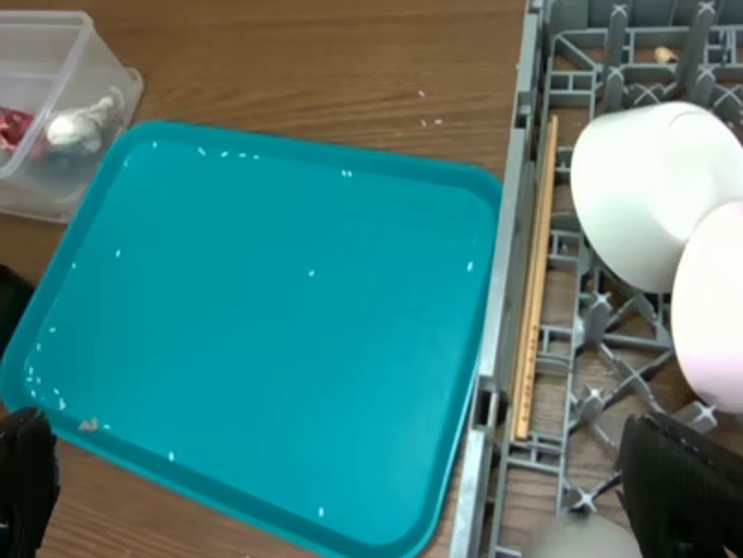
Prompt: If you stood where the camera is, facing the same way, which way, left or right, would you turn your head to look straight at the white bowl near <662, 169>?
Response: right

Prompt: If I pad the canvas so the white bowl near <662, 169> ends up centred, which side needs the extra padding, right or left?
Response: right

